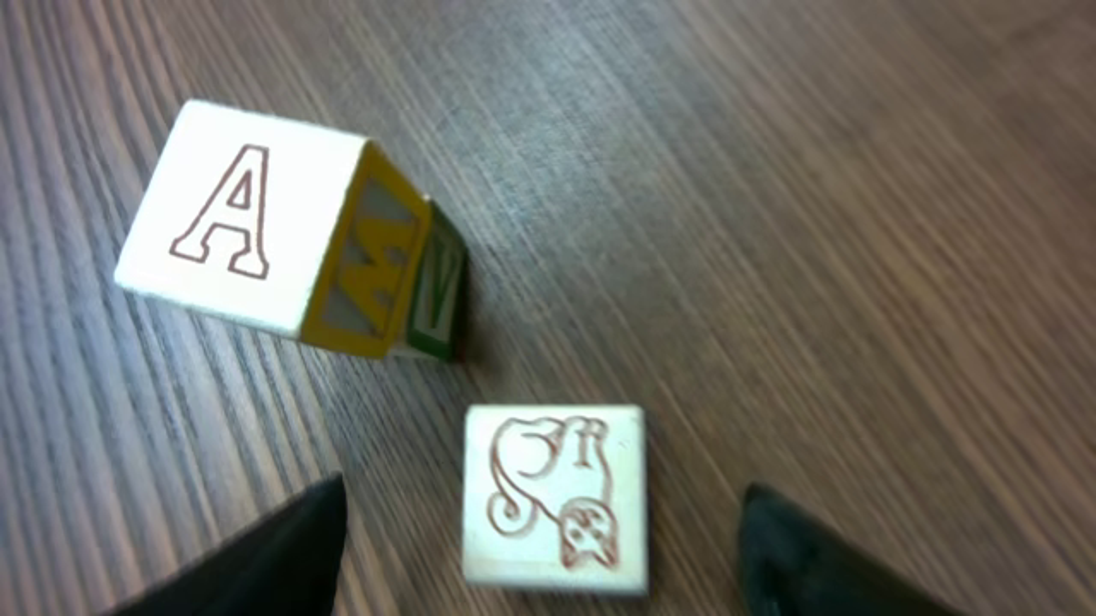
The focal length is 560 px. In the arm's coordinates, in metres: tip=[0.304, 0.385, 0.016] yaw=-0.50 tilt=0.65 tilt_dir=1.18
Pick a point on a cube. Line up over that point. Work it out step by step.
Cube: at (291, 238)
Going straight down, the gripper lands at: (541, 510)
Error right in the picture ≈ -0.031 m
Error up in the picture ≈ 0.039 m
Picture right, in the arm's axes = (cos(yaw), sin(yaw)) = (cos(-0.50), sin(-0.50)) = (0.878, -0.479)
Picture up, in the arm's axes = (-sin(yaw), cos(yaw)) = (0.479, 0.878)
Move = error right × picture right + error up × picture up = -0.031 × (0.878, -0.479) + 0.039 × (0.479, 0.878) = (-0.009, 0.049) m
Goal = tip + move = (0.304, 0.385) + (-0.009, 0.049) = (0.295, 0.434) m
Length of the move = √((-0.009)² + 0.049²) = 0.050 m
Lined up already (within 0.02 m)? 0.050 ≥ 0.02, so no
